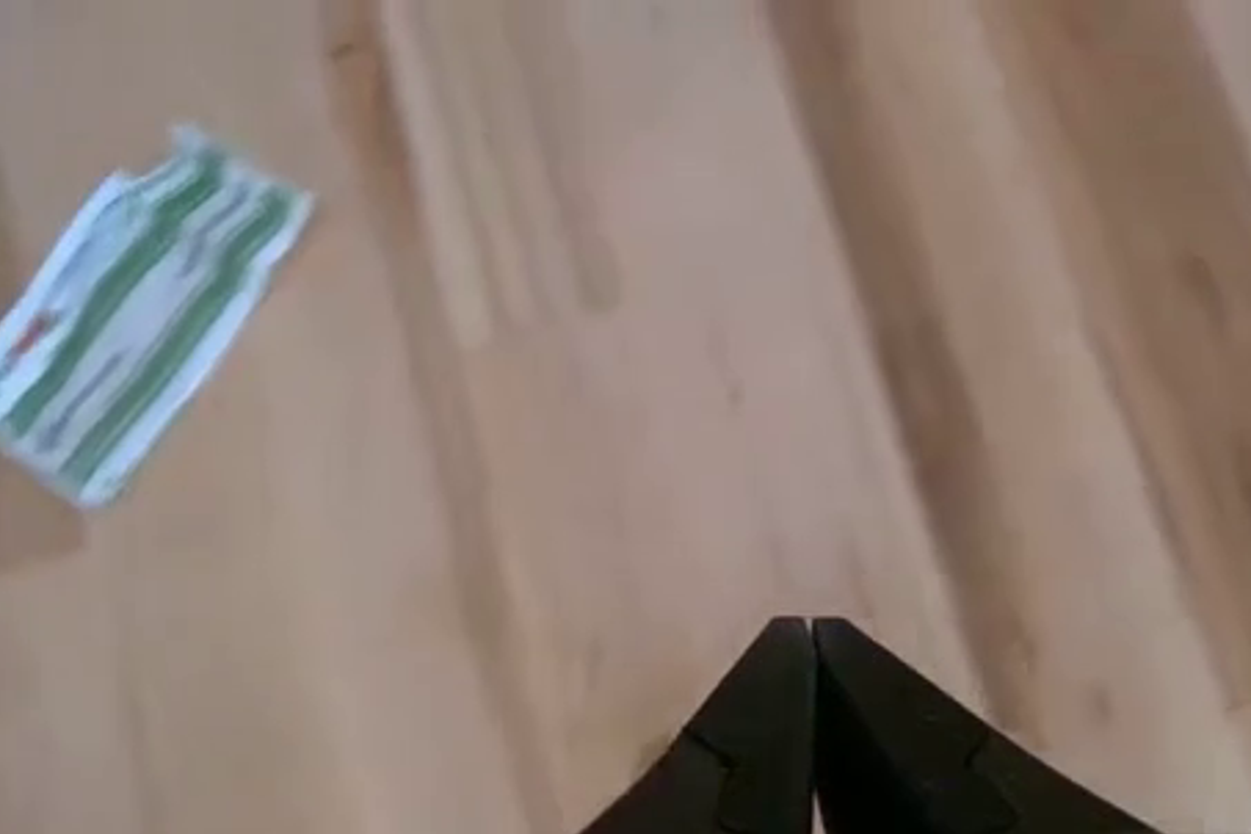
<question>Please, the length of the green-and-white printed packet at column 89, row 368, in cm? Digits only.</question>
<answer>8.8</answer>
<question>What's the depth of the green-and-white printed packet at column 89, row 368 in this frame, in cm? Digits only.</question>
<answer>20.5</answer>
